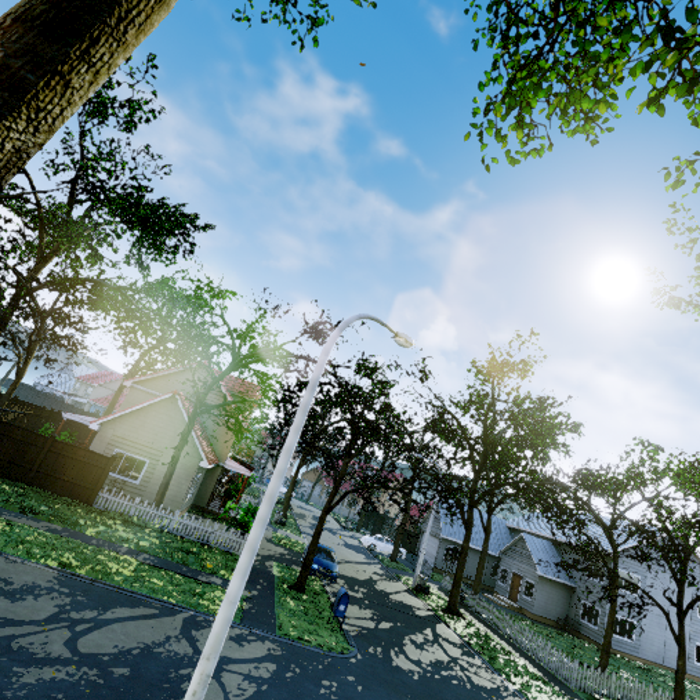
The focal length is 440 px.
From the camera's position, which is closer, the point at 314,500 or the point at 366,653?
the point at 366,653

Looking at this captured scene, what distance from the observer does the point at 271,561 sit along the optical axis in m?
24.4

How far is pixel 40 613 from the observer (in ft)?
37.2

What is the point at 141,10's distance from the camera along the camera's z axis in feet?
15.4

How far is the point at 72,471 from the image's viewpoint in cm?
2216

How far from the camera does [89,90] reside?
4.54 meters

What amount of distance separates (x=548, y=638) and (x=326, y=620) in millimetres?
19381

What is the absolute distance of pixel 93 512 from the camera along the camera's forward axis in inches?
826

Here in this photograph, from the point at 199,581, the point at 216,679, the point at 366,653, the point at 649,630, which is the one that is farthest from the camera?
the point at 649,630

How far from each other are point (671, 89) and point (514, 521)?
160ft

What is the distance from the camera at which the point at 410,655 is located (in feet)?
57.5

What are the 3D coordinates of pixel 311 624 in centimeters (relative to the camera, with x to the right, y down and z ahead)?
(-137, 1017, 1704)

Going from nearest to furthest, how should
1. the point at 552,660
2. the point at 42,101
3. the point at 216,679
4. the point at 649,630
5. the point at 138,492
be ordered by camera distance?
1. the point at 42,101
2. the point at 216,679
3. the point at 552,660
4. the point at 138,492
5. the point at 649,630

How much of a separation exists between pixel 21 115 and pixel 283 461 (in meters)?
5.98

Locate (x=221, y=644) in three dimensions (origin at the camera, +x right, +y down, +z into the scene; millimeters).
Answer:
(-1987, 4596, 7268)

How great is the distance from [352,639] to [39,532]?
12.0 metres

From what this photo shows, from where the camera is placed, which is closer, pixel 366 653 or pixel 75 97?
pixel 75 97

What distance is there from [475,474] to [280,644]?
18.3 metres

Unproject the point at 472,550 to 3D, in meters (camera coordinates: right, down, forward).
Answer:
(11.91, 19.08, 42.86)

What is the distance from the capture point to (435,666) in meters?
17.3

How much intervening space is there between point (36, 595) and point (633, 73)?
1641 centimetres

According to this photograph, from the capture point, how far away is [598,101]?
6735 millimetres

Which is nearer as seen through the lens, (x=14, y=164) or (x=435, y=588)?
(x=14, y=164)
